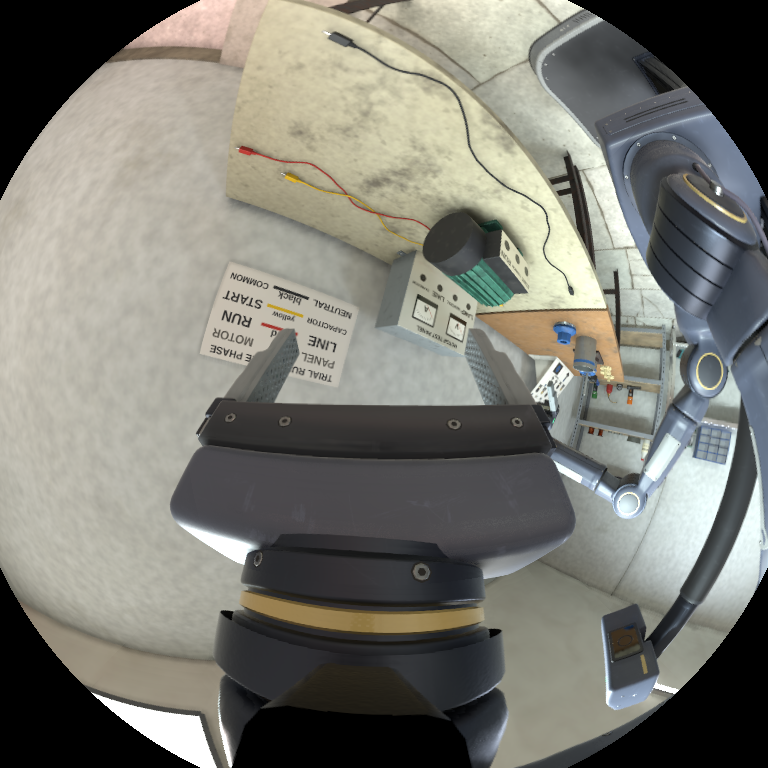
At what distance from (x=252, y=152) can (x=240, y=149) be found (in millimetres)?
28

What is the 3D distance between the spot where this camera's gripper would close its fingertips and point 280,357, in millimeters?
63

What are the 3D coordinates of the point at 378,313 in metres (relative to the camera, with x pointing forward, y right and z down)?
(0.754, -0.017, -0.212)

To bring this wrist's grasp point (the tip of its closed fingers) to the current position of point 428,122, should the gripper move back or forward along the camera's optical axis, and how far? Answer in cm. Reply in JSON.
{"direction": "forward", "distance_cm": 7.9}

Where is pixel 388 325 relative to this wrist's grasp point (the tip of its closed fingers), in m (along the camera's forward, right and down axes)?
(0.529, 0.014, -0.132)

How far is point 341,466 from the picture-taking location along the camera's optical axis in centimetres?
6.1

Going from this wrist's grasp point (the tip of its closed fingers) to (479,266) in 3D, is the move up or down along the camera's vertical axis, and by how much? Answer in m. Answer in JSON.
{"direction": "up", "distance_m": 0.204}

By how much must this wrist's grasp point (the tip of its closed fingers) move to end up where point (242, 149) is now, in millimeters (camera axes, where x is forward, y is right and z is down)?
(144, -285, -447)

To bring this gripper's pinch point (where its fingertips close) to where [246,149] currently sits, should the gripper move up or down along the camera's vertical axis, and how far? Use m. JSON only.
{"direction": "up", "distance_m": 0.448}

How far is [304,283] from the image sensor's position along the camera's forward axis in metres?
0.680

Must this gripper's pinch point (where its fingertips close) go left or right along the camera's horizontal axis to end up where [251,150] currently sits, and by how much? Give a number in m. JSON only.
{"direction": "left", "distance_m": 0.268}

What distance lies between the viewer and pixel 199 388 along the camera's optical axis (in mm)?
560

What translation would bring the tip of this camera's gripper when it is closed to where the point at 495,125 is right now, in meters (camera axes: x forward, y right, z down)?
(0.047, 0.163, -0.346)

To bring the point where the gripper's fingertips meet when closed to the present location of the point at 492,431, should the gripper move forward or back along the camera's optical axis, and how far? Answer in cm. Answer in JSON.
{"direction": "back", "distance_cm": 9.2}

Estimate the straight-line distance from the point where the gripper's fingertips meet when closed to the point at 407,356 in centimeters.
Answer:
75.6

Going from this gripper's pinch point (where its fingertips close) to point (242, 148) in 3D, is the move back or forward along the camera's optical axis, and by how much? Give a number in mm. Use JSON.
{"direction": "forward", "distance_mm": 143}

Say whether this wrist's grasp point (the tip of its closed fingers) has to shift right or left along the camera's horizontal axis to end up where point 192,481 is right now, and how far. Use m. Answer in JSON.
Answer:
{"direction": "left", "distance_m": 0.050}

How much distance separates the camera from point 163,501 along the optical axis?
1.655 feet
